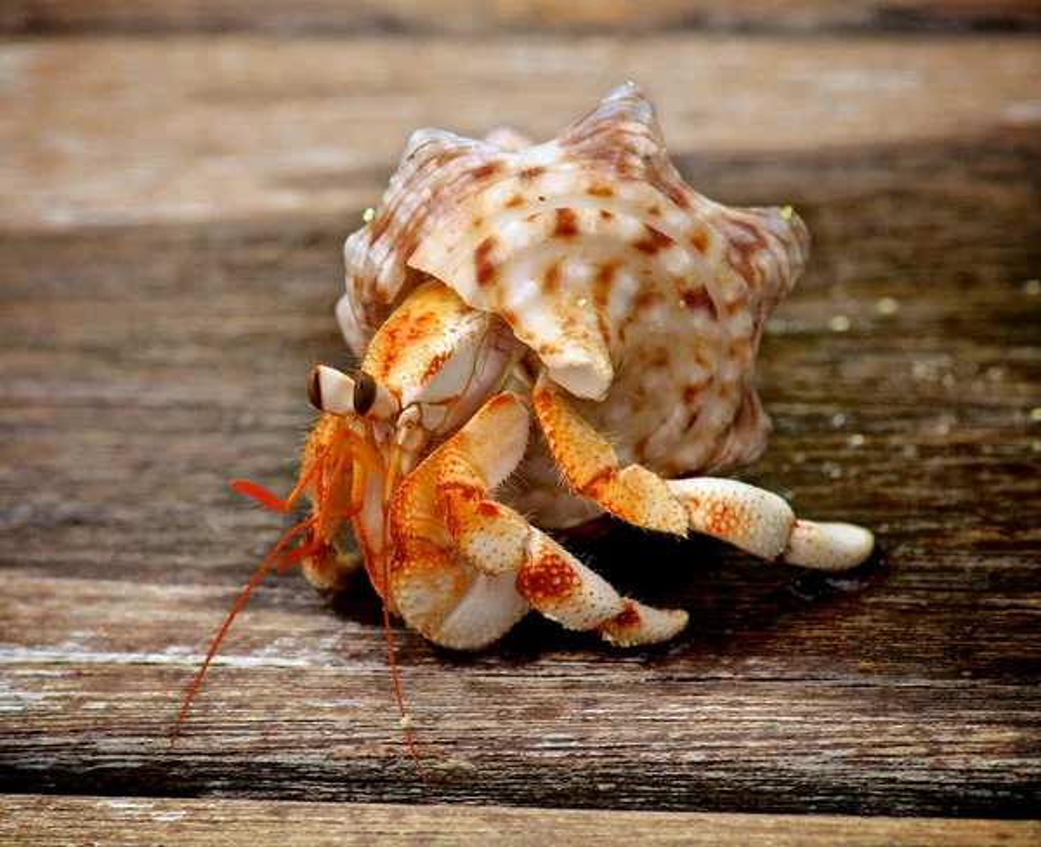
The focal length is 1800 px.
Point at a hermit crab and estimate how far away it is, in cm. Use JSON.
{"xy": [547, 382], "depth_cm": 17.9}
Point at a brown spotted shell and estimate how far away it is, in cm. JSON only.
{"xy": [595, 275], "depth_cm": 17.8}
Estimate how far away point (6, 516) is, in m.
0.208
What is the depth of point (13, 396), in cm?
23.2
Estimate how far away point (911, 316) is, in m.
0.240
